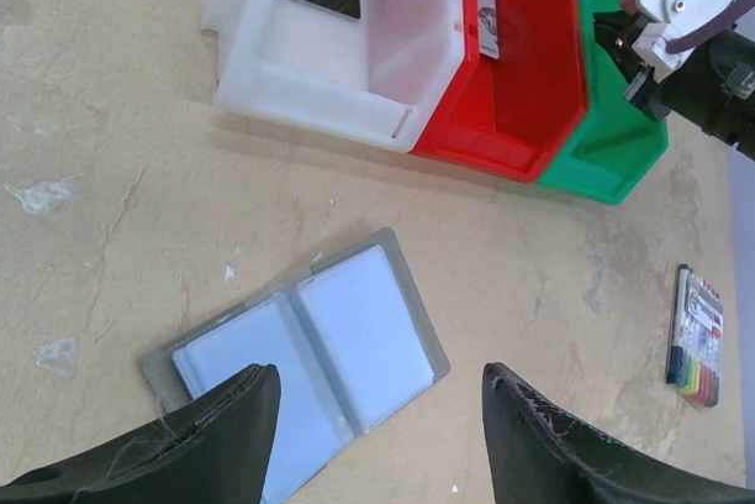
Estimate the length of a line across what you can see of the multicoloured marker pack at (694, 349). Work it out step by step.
Real size: about 14.6 cm
Edges: (691, 403), (700, 277)
Size in pixels = sqrt((700 - 691)^2 + (403 - 277)^2) = 126 px
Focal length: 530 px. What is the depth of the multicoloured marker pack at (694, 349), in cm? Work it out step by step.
Distance = focal length * real size / size in pixels = 530 * 14.6 / 126 = 61.4 cm
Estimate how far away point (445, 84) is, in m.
0.30
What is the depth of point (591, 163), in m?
0.43
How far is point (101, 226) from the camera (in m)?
0.24
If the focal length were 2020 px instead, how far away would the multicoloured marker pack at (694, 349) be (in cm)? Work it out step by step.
Distance = focal length * real size / size in pixels = 2020 * 14.6 / 126 = 234.1 cm
